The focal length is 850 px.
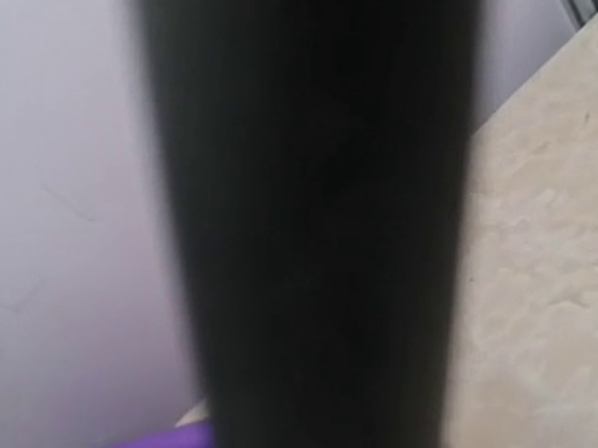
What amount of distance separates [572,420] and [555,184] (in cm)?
19.5

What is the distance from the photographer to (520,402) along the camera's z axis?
17.39 inches

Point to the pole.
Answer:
[303,253]

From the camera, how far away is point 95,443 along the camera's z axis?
63.5 cm

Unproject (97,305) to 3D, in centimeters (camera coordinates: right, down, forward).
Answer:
(-14.6, 5.9, 60.8)

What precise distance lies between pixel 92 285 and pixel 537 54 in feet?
1.400

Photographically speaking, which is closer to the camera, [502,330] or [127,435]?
[502,330]

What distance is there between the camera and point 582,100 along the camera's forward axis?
1.990 feet

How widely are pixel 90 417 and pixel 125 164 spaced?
0.195m

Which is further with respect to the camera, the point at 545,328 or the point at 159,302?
the point at 159,302

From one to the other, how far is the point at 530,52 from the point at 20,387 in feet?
1.650

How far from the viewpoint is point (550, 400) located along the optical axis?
43.1 cm

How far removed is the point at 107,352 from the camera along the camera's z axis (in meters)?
0.620

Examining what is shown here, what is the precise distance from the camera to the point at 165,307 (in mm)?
630

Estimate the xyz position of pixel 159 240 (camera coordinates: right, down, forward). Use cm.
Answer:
(-10.2, 1.2, 61.4)

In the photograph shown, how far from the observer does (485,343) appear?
488 mm

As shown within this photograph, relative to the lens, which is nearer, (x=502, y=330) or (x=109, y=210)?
(x=502, y=330)

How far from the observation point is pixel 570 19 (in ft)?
2.396
